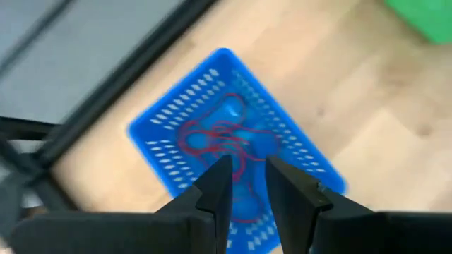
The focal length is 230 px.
<question>In the gripper frame, where vertically is the green basket at x=427, y=13 compared with the gripper's line of pointing in cm? Tell me briefly.</question>
<answer>Around 8.3 cm up, I think.</answer>
<question>How far do the fingertips need to slide left or right to match up with the green basket at x=427, y=13 in cm? Tell me briefly.</question>
<answer>Maybe 16.7 cm to the right.</answer>
<question>left or right of the gripper, the blue basket at x=222, y=77? Tell me briefly.</question>
<answer>For the blue basket at x=222, y=77, it's left.</answer>
<question>Based on the hand-eye camera, up or down to aim at the blue basket at x=222, y=77? Tell me briefly.</question>
<answer>Go up to aim at the blue basket at x=222, y=77.</answer>
<question>So how far away from us is the blue basket at x=222, y=77 in this picture in cm? Tell me briefly.</question>
<answer>About 22.0 cm from the camera.</answer>
